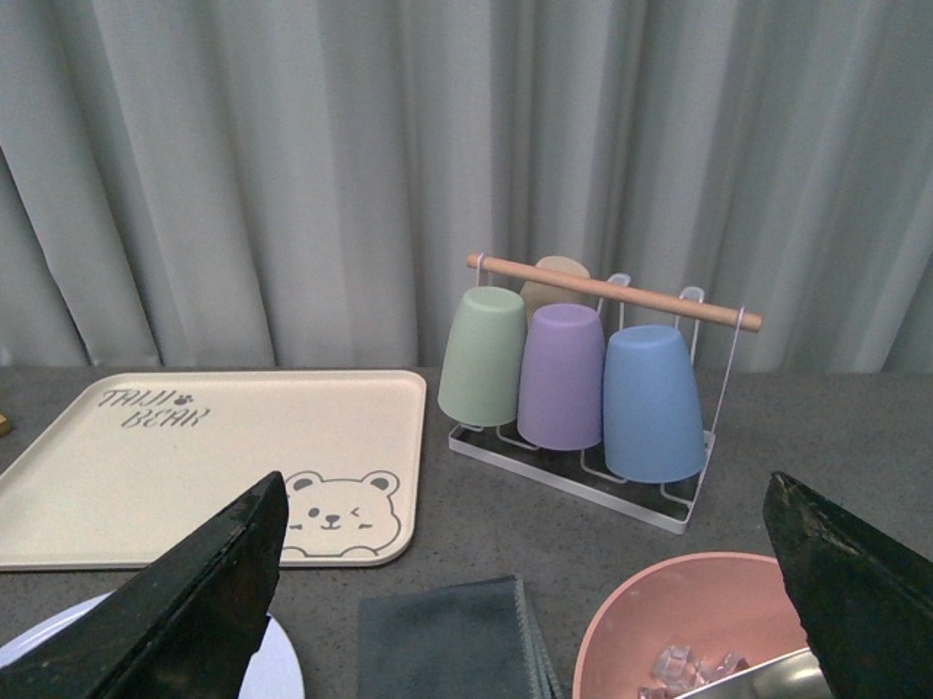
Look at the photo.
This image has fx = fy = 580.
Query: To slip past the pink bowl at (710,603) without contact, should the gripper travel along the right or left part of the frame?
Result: left
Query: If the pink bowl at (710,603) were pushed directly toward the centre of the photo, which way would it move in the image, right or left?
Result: left
